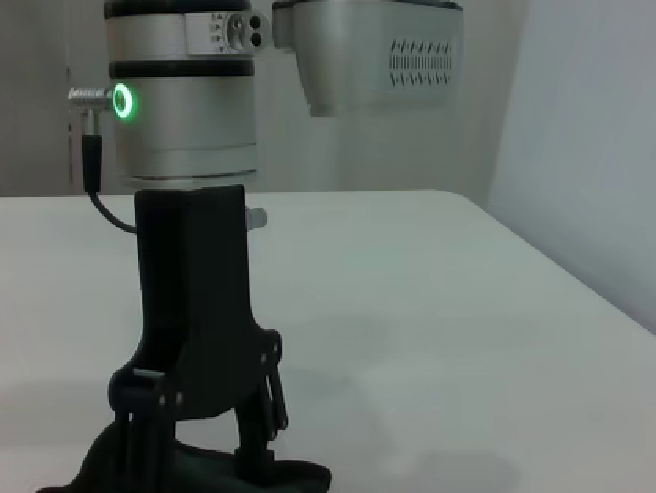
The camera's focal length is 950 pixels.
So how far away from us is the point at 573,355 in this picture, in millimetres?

628 millimetres.

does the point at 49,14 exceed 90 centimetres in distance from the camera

Yes.

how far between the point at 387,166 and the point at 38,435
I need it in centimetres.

88 centimetres.

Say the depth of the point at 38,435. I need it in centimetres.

48 centimetres.

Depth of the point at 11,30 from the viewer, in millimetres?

1687 millimetres.

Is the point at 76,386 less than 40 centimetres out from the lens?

No.

